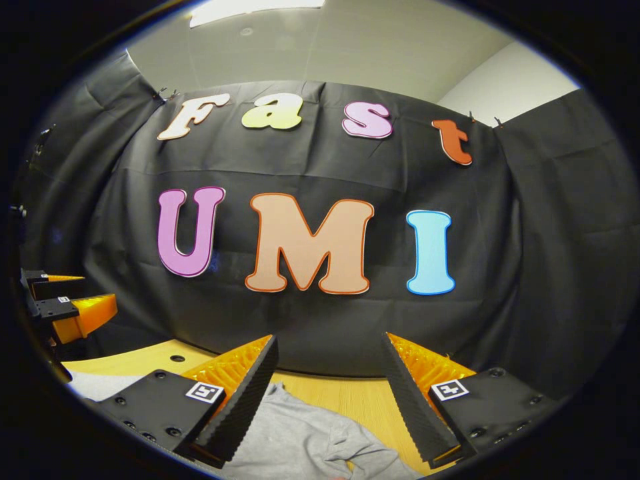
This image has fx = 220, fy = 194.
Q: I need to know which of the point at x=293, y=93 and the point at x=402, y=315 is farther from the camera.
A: Between the point at x=402, y=315 and the point at x=293, y=93, the one that lies farther from the camera is the point at x=293, y=93.
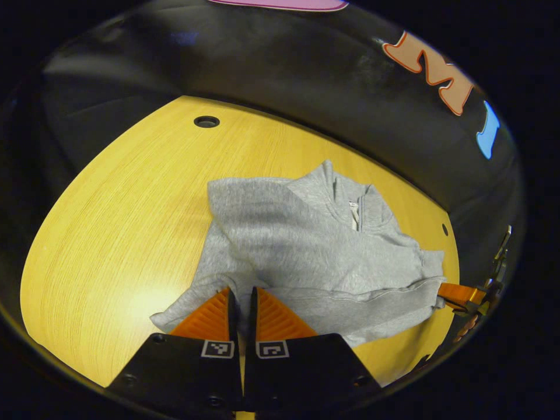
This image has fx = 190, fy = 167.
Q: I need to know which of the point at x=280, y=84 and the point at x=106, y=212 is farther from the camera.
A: Between the point at x=106, y=212 and the point at x=280, y=84, the one that lies farther from the camera is the point at x=280, y=84.
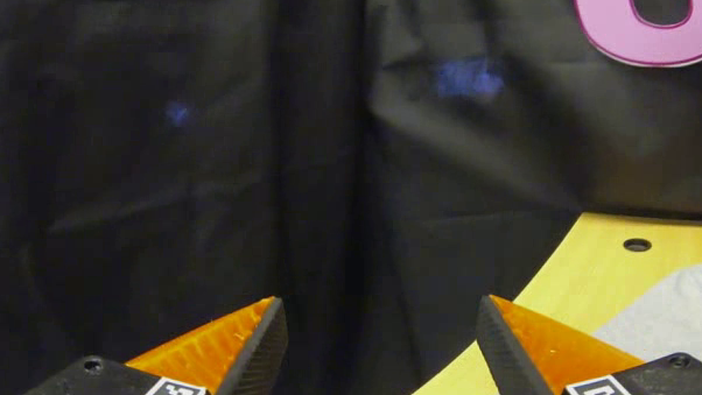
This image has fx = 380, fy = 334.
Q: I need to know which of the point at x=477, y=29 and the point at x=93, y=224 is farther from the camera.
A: Between the point at x=93, y=224 and the point at x=477, y=29, the one that lies farther from the camera is the point at x=477, y=29.
